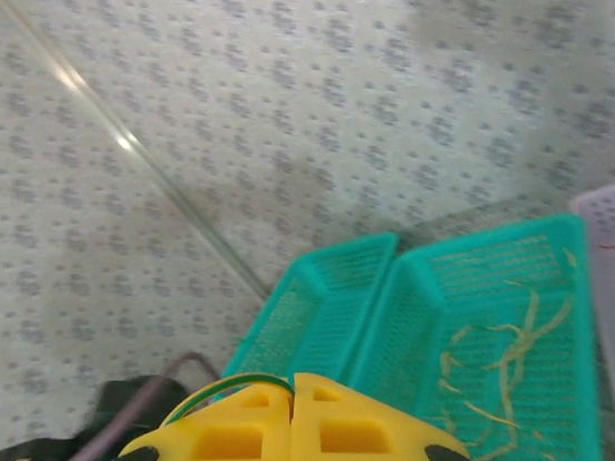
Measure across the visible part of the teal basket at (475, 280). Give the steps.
Physical span ≈ 25.7 cm
Opposite edges: (354, 371), (593, 356)
Span in the image = sqrt((593 - 354)^2 + (371 - 356)^2) = 239 px
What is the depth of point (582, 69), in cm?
50.4
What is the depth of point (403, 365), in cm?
58.9
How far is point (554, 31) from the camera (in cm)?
49.2
